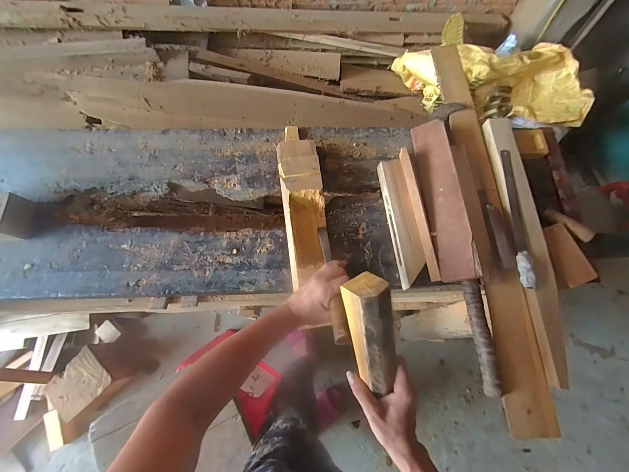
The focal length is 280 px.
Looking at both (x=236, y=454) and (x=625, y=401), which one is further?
(x=625, y=401)

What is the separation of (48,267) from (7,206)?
146mm

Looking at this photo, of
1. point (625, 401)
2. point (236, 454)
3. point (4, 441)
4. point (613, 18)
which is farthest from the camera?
point (613, 18)

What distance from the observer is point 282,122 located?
1.050 meters

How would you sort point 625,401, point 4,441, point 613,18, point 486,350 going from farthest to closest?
point 613,18, point 625,401, point 4,441, point 486,350

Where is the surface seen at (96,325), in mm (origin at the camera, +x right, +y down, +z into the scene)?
(-882, 361, 1121)

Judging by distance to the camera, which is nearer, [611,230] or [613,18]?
[611,230]

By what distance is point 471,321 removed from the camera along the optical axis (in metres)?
0.548

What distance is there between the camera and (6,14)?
1.037 metres

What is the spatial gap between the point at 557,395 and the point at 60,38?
2.507 m

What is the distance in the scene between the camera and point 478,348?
537mm

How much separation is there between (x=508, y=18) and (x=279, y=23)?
3.740ft

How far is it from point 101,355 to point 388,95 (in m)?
1.678

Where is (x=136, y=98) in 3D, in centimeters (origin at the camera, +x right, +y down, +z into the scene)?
(-61.3, -47.4, 95.5)

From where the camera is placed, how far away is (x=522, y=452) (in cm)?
110.2

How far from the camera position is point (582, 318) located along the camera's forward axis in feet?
4.159

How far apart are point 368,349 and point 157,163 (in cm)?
61.1

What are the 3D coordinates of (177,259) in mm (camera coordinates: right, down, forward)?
(-286, 49, 580)

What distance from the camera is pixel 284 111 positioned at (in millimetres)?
1038

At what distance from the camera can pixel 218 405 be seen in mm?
346

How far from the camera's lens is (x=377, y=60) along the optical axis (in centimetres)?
137.3

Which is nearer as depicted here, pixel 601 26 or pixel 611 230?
pixel 611 230

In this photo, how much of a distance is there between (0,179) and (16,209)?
0.121 meters
